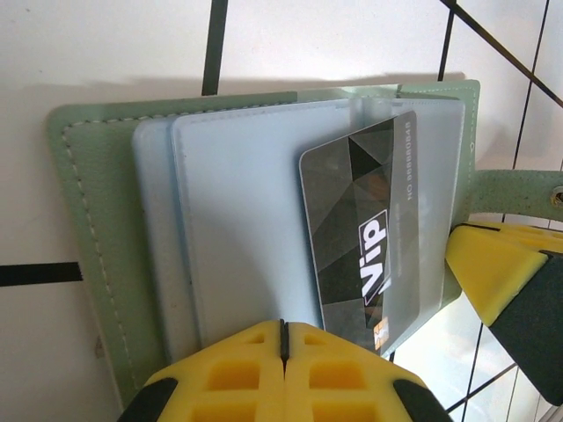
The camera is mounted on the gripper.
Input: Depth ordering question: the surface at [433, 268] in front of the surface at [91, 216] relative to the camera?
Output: No
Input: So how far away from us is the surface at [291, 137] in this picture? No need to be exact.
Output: 3 inches
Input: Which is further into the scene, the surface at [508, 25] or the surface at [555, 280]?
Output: The surface at [508, 25]
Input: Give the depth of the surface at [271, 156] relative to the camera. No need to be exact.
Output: 3 inches
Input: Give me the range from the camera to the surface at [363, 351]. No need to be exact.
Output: 3 inches
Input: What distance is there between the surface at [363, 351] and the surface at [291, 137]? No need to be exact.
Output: 2 inches
